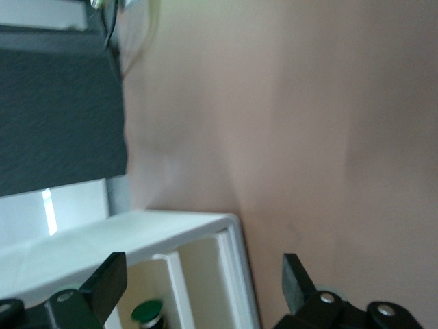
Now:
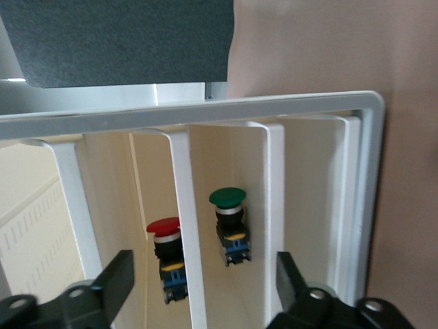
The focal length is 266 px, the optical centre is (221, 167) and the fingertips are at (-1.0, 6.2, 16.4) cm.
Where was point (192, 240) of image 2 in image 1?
out of view
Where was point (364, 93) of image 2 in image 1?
[224, 216]
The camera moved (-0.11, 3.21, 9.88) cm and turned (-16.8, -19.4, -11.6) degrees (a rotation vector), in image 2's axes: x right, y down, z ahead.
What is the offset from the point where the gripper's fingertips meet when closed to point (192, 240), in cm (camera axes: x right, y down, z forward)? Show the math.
In image 1: out of view, so can't triangulate
Depth: about 18.7 cm
Right of the camera = (x - centre x) * depth / focal length = (192 - 221) * 18.7 / 266 = -2.0 cm
Down from the camera = (y - centre y) * depth / focal length = (240 - 167) * 18.7 / 266 = 5.1 cm
Offset = (right, down, depth) - fingertips = (-2.0, 5.1, 18.7) - (-1.0, 6.2, 16.4) = (-1.0, -1.1, 2.3) cm
Is that point where the fingertips would close? no
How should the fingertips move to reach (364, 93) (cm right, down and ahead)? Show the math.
In image 1: (224, 216)
Lens distortion: small
With the camera's turn undone = (224, 216) rotated by (16.8, 19.4, 11.6) degrees = (315, 147)
Parallax in y = 147 - 93 = 54 px
Pixels from centre = 147 - 167 = -20 px
Depth = (focal length * move down - pixels from centre * move ahead) / parallax = (266 * 3.21 - (-20) * 9.88) / 54 = (853.86 - (-197.6)) / 54 = 1051.46 / 54 = 19.5 cm
Right of the camera: about 10.7 cm
Down from the camera: about -5.4 cm
Offset = (right, down, depth) - fingertips = (10.7, -5.4, 19.5) - (-1.0, 6.2, 16.4) = (11.7, -11.6, 3.1) cm
Is that point where the fingertips would close? no
